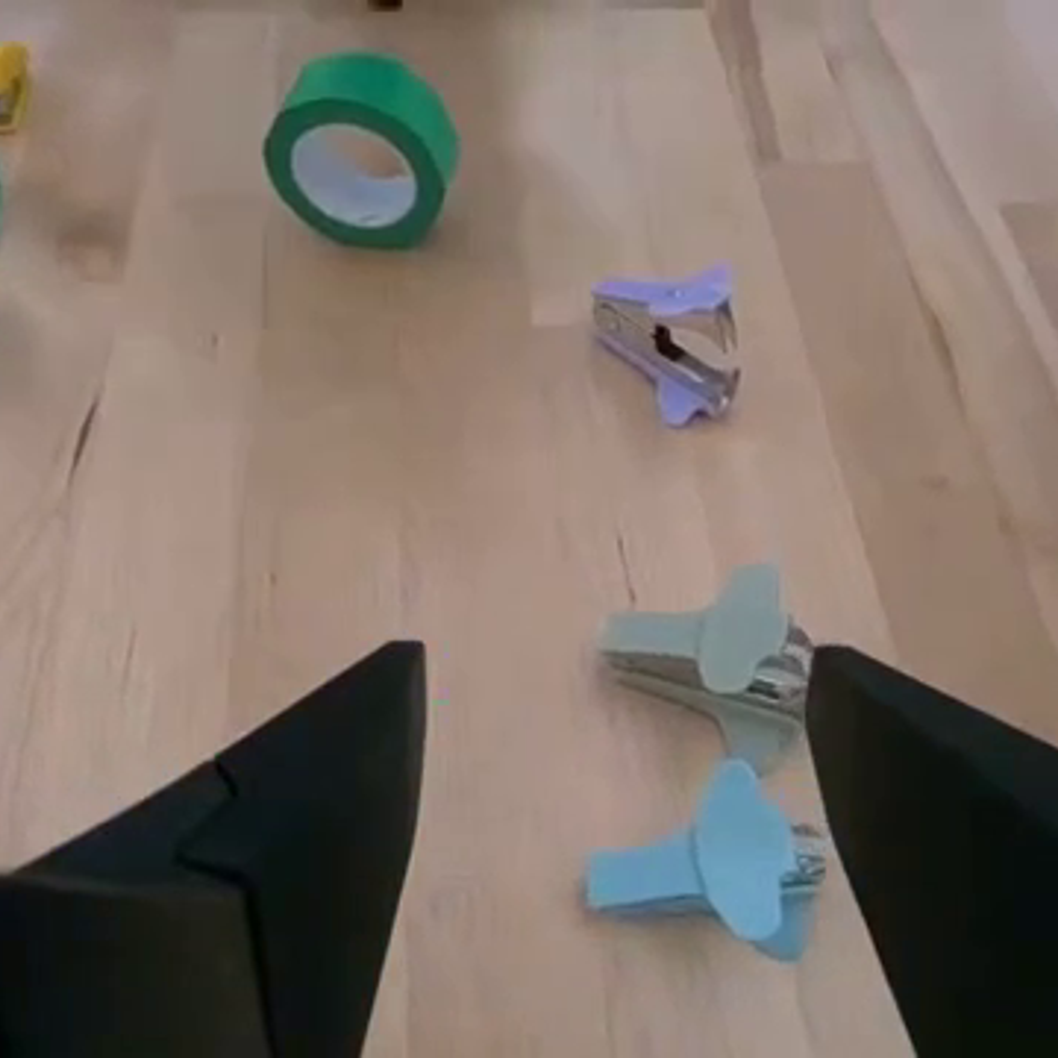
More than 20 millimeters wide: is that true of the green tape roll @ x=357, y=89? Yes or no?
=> yes
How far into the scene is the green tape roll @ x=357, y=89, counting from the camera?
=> roughly 29.7 centimeters
